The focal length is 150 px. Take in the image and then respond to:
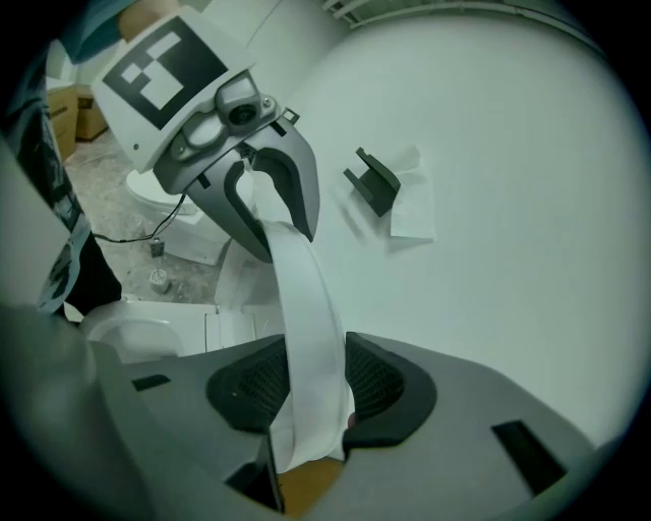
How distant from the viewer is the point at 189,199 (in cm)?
62.2

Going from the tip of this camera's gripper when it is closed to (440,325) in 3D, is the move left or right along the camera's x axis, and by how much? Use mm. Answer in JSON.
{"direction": "right", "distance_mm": 257}

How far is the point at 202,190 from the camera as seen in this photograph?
89mm

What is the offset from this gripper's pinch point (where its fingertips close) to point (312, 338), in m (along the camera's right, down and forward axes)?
(0.000, -0.003, -0.017)

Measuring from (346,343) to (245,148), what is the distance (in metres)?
0.161

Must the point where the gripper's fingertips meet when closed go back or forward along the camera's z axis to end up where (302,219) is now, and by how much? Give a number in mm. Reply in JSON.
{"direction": "forward", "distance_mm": 34}

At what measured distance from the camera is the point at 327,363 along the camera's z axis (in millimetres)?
86

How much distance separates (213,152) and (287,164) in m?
0.059

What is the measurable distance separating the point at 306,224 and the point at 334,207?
427 millimetres

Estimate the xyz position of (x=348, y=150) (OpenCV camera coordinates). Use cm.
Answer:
(9.7, -43.0, 53.3)

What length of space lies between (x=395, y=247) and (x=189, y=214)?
94.3cm

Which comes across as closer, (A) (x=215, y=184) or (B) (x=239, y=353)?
(B) (x=239, y=353)

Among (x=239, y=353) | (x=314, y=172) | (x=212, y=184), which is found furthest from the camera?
(x=314, y=172)

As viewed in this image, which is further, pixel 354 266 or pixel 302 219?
pixel 354 266

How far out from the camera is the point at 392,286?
0.359 m

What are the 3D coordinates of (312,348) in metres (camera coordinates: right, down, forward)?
(-0.007, 0.056, 0.087)

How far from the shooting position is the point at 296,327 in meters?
0.090

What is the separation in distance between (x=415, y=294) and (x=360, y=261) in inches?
6.80

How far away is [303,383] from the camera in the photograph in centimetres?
7.9

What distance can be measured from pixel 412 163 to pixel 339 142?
0.396 meters

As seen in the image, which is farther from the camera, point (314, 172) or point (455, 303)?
point (455, 303)

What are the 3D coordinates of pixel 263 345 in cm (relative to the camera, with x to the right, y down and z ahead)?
(-3.4, 5.0, 7.8)

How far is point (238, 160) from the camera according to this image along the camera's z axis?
93 millimetres

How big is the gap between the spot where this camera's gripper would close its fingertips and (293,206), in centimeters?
11.3

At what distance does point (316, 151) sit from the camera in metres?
0.674

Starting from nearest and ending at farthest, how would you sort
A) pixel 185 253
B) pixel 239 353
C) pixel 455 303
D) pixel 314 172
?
pixel 239 353 < pixel 314 172 < pixel 455 303 < pixel 185 253

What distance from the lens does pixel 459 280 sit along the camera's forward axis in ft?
0.845
